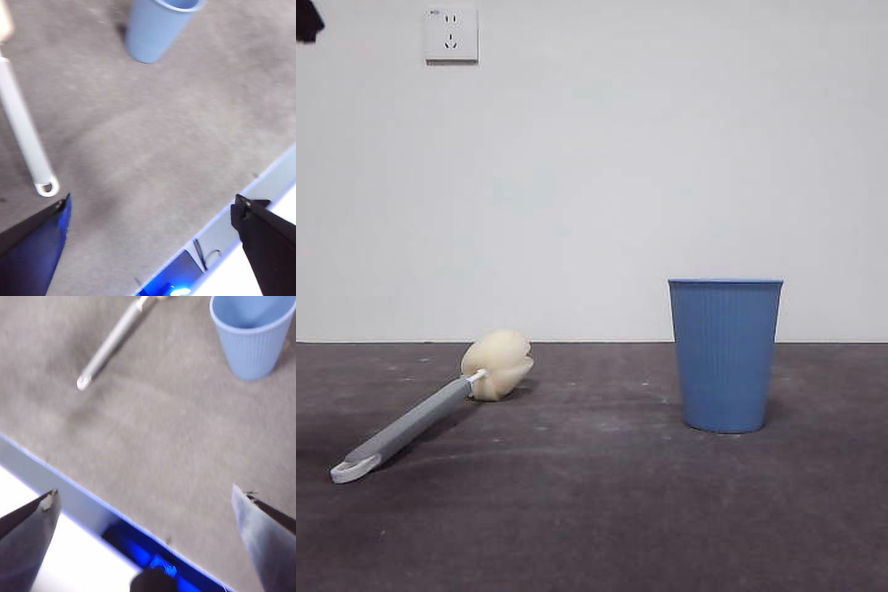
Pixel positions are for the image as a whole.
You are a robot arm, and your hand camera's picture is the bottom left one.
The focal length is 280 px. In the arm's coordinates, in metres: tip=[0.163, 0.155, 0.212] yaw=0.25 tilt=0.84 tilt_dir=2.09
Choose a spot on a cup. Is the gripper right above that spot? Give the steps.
Cup: at (255, 336)
Where the gripper would land: (200, 540)
Offset right in the image ≈ 0.079 m
Offset up in the image ≈ 0.181 m
Image right, in the arm's axes = (cos(yaw), sin(yaw)) = (cos(0.25), sin(0.25)) = (0.969, 0.247)
Image up, in the arm's axes = (-sin(yaw), cos(yaw)) = (-0.247, 0.969)
Move = offset right × image right + offset up × image up = 0.079 × (0.969, 0.247) + 0.181 × (-0.247, 0.969) = (0.032, 0.195) m
New position = tip + move = (0.163, 0.155) + (0.032, 0.195) = (0.195, 0.350) m
Length of the move = √(0.032² + 0.195²) = 0.198 m
Lined up (within 0.02 m)? 0.198 ≥ 0.02, so no
